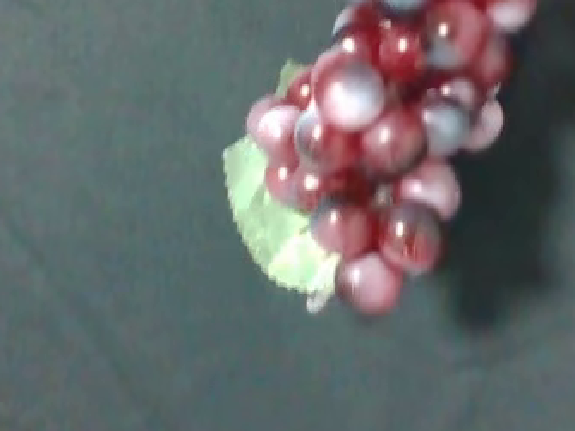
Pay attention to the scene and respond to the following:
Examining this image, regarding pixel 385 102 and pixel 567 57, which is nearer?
pixel 385 102

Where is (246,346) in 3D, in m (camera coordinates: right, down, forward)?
(-0.014, 0.044, 0.348)

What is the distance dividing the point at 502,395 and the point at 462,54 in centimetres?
12.2

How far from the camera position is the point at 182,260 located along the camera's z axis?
0.35 metres

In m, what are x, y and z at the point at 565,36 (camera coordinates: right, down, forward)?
(0.092, -0.059, 0.337)

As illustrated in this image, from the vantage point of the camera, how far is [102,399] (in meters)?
0.35

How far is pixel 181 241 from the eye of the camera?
35.3 centimetres

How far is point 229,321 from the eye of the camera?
349 mm

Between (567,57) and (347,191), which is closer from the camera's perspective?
(347,191)

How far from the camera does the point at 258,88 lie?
0.35m

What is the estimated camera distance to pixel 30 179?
14.23 inches

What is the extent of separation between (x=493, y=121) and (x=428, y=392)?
9.1 cm

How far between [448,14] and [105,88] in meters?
0.14

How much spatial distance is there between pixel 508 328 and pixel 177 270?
0.11 metres

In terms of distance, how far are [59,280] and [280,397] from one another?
86 mm

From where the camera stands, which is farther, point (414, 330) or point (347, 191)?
point (414, 330)

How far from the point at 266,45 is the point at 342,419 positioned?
128 millimetres

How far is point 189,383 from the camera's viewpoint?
13.81 inches

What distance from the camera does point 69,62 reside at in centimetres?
36.1

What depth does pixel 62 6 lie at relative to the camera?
0.36 meters

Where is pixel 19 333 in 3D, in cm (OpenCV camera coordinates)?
(-9.2, 4.0, 36.0)
